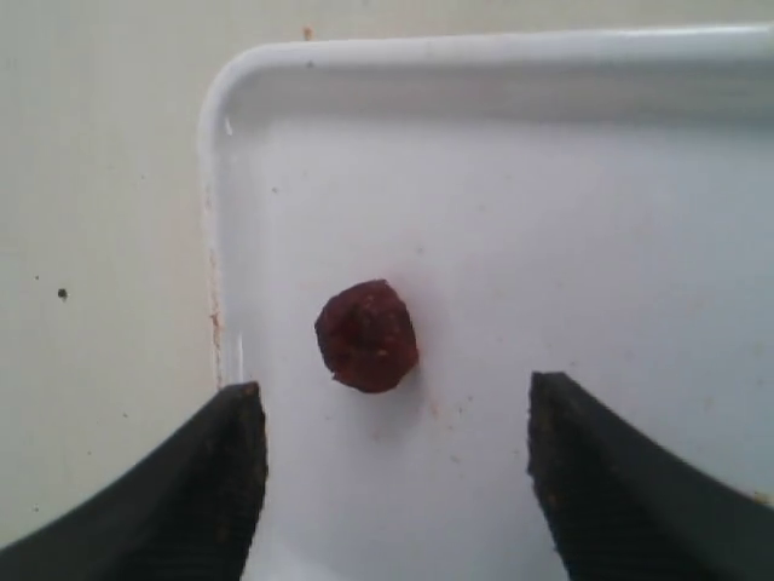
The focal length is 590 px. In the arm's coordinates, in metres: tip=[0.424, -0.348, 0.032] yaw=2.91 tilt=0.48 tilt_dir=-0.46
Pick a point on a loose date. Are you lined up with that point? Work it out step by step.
Loose date: pixel (367, 335)
Where the gripper would land: (471, 341)
Offset right in the image ~ -0.023 m
Offset up in the image ~ 0.004 m
Image right, in the arm's axes = (cos(yaw), sin(yaw)) = (cos(2.91), sin(2.91)) = (-0.973, 0.230)
Image up, in the arm's axes = (-sin(yaw), cos(yaw)) = (-0.230, -0.973)
Move = offset right * image right + offset up * image up = -0.023 * (-0.973, 0.230) + 0.004 * (-0.230, -0.973) = (0.021, -0.009) m
Goal = tip + move = (0.424, -0.348) + (0.021, -0.009) = (0.445, -0.357) m
Length of the move = sqrt(0.021**2 + (-0.009)**2) = 0.023 m
Lined up (within 0.02 m)? 0.023 >= 0.02, so no
